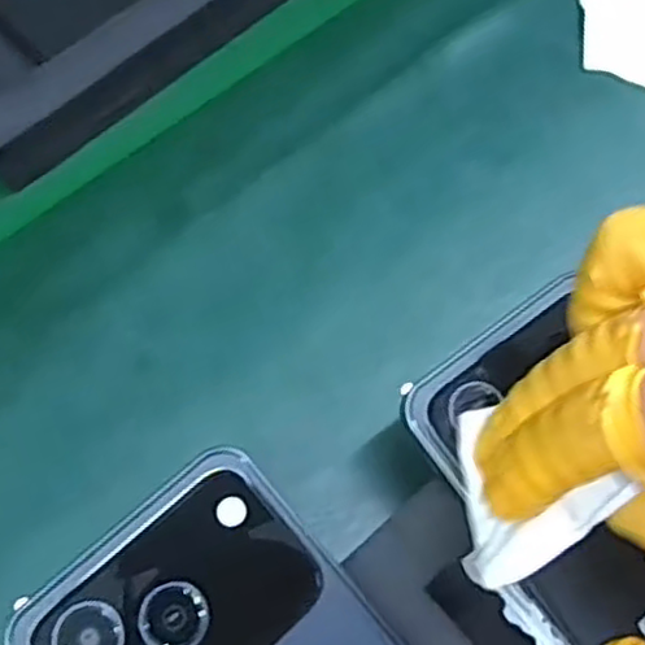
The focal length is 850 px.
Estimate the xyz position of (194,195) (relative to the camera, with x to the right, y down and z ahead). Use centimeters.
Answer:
(-5.0, -4.9, 32.5)

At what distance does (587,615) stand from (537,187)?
0.161 m

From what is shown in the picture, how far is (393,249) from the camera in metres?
0.317

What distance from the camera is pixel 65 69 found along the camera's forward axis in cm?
31.9

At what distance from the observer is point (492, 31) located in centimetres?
35.7

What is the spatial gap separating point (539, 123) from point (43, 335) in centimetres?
20.8

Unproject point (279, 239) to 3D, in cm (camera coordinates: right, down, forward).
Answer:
(-1.6, -3.1, 31.9)

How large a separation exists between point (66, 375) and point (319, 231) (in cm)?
10.6

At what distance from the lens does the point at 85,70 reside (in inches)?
12.63

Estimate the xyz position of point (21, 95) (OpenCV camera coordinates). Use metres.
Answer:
(-0.113, -0.085, 0.312)

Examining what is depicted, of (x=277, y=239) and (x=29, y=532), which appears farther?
(x=277, y=239)

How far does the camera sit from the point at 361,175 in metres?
0.329

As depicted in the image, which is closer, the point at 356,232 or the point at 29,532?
the point at 29,532

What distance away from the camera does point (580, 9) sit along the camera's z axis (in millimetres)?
364

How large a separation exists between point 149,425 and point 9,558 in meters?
0.060

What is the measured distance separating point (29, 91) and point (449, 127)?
163 millimetres

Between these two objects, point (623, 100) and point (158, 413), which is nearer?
point (158, 413)

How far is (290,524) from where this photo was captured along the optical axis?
228 mm

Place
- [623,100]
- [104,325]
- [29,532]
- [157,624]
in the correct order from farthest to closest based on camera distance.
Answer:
[623,100] → [104,325] → [29,532] → [157,624]

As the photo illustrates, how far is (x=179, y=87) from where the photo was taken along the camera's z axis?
340 mm

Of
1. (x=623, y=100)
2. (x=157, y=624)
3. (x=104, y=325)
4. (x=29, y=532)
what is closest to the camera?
(x=157, y=624)

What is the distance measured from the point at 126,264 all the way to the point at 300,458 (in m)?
0.097

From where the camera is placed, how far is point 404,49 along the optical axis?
0.353m
